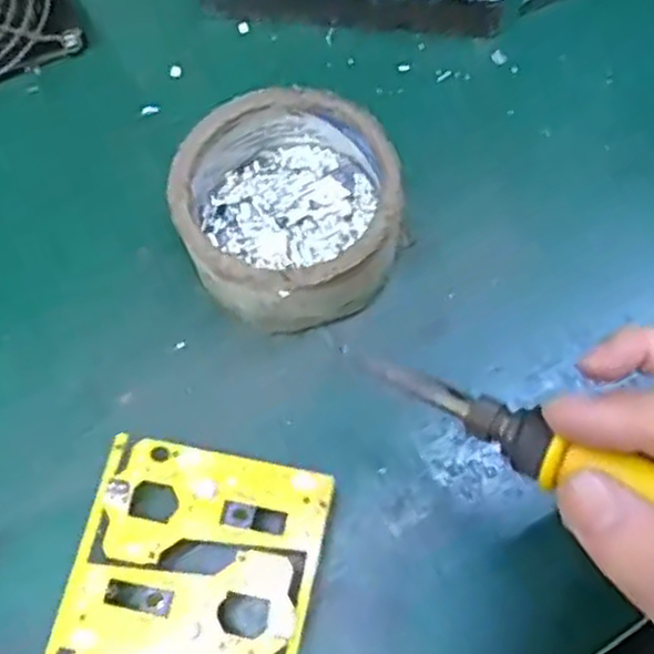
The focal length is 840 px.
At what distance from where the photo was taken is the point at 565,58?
0.372 meters

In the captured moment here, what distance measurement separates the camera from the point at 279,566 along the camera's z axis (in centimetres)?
29.0

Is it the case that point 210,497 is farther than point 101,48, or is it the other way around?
point 101,48

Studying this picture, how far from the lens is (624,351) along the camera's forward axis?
0.264 m

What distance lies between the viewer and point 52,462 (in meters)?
0.327

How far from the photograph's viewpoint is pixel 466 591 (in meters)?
0.300

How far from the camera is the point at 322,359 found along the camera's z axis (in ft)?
1.103

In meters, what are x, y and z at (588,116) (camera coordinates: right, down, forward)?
(0.116, -0.093, 0.363)

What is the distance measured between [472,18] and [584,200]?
96 mm

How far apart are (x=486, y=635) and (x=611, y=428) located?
0.370ft

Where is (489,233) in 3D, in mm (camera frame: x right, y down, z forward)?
(68, -39, 347)

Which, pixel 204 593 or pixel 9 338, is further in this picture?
pixel 9 338

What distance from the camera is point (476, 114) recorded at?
1.216 ft

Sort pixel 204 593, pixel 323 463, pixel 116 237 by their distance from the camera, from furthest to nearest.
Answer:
pixel 116 237 > pixel 323 463 > pixel 204 593

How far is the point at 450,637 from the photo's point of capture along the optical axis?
29.7cm

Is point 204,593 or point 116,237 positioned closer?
point 204,593

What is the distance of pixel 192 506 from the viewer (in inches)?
11.71

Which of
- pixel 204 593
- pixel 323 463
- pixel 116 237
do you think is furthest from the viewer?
pixel 116 237

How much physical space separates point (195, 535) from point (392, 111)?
19.7cm

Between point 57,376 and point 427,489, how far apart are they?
0.493 feet

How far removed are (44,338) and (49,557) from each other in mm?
84

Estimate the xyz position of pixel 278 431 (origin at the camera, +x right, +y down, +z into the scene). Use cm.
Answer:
(-1.8, 3.9, 32.4)

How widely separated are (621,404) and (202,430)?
0.545ft
